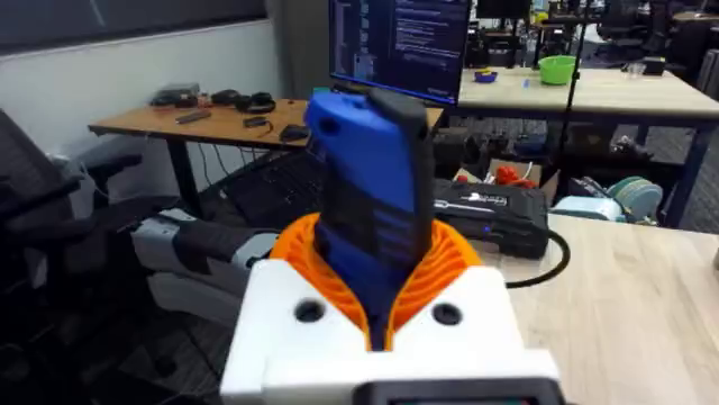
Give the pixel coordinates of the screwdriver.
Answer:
[376,214]

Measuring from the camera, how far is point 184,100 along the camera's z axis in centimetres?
212.1

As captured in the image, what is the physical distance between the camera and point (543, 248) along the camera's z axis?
27.74 inches

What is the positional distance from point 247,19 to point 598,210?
291.3 cm

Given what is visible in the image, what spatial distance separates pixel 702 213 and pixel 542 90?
1.35 metres

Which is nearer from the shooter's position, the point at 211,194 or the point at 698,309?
the point at 698,309

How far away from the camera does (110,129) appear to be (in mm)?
1853

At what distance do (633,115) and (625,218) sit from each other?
131.6 centimetres

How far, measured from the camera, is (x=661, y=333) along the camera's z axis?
55.9cm

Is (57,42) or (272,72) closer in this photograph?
(57,42)

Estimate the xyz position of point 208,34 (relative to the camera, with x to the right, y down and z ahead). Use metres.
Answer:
(-1.019, -1.061, 2.682)

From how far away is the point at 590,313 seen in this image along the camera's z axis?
598 mm

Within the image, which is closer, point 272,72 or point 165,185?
point 165,185

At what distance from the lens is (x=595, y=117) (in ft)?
6.39

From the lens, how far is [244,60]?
3.03 m

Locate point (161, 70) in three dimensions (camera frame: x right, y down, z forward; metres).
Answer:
(-1.168, -0.726, 2.360)

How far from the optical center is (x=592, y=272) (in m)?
0.68

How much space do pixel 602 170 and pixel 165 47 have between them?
2.49m
